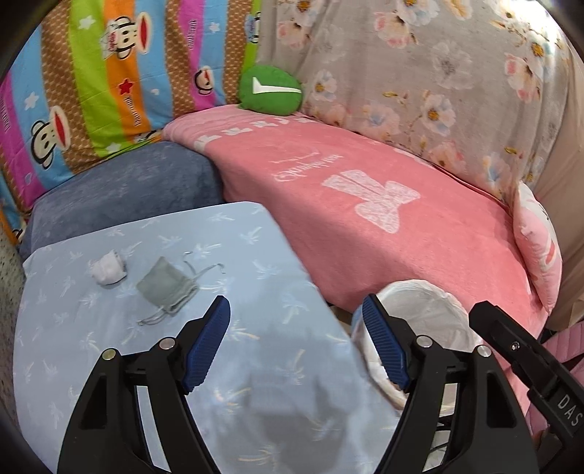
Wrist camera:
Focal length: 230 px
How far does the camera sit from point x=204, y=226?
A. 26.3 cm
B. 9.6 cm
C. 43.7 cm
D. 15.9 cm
C
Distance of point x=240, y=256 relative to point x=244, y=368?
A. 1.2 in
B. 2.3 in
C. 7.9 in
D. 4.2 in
C
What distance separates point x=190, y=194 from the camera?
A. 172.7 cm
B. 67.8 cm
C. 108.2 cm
B
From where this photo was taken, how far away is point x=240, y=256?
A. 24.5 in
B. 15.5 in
B
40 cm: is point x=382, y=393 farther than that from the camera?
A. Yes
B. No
B
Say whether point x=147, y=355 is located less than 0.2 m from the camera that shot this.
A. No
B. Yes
B
